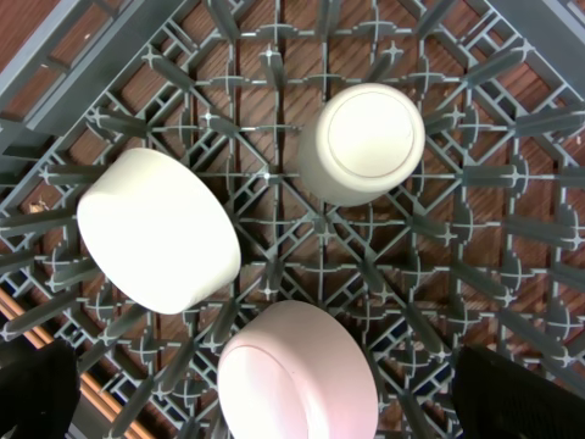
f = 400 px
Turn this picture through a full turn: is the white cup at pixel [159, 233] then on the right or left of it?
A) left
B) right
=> A)
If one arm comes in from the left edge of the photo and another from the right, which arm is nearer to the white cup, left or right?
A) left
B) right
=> A)
